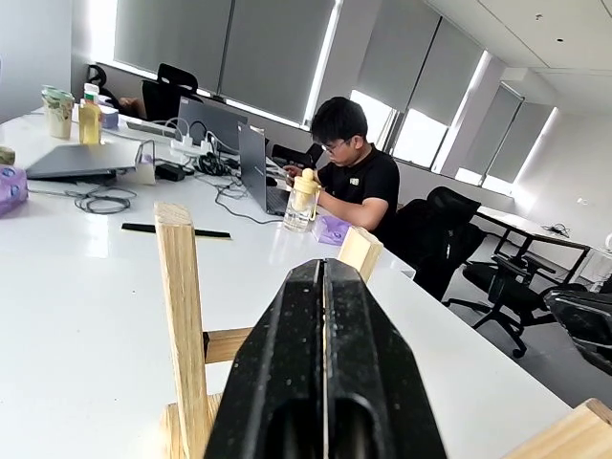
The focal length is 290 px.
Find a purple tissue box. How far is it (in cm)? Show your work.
Location: (13, 184)
Endpoints: (13, 167), (13, 207)
Apparent span = 207 - 167 = 40 px
True span ~ 6.9 cm
Depth = focal length * true span / apparent span = 290 * 6.9 / 40 = 50.0 cm
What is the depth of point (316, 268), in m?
0.09
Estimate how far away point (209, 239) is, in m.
0.59
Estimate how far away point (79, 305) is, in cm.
35.4
